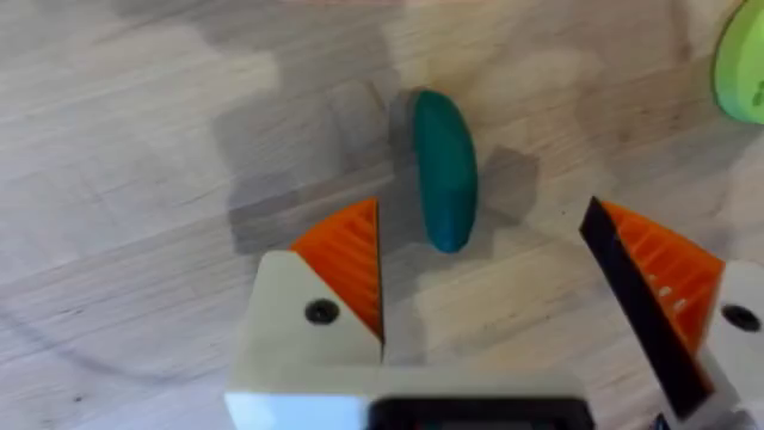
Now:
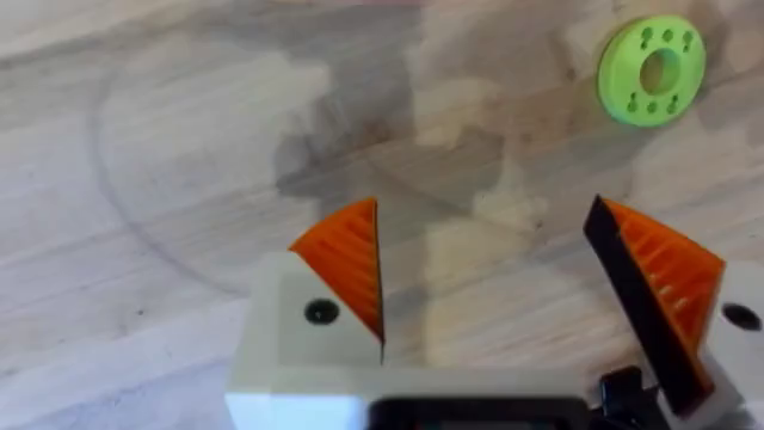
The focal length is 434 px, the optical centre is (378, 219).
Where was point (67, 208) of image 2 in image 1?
out of view
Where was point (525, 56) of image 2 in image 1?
[637, 23]
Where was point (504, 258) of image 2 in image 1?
[579, 289]
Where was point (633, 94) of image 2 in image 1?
[760, 83]
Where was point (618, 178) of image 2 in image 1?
[715, 187]
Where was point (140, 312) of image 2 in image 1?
[77, 398]
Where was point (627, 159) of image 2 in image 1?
[727, 164]
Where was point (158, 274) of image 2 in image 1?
[105, 340]
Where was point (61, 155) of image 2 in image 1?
out of view
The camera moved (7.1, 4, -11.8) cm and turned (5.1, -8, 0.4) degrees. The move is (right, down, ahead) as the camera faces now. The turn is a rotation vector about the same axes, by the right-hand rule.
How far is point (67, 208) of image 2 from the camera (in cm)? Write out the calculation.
In image 1: out of view, so can't triangulate
Estimated depth ≈ 33.3 cm
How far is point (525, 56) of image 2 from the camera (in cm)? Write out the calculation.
In image 1: (637, 23)
Lens distortion: small
Corrected for the turn = (637, 23) rotated by (-5.1, 8, -0.4) degrees = (714, 49)
Shift in x = 714 − 525 = 189 px
Pixels from centre = 714 − 378 = 336 px
Depth = (focal length × move right − pixels from centre × move ahead) / shift = (434 × 7.1 − 336 × (-11.8)) / 189 = (3081.4 − (-3964.8)) / 189 = 7046.2 / 189 = 37.3 cm
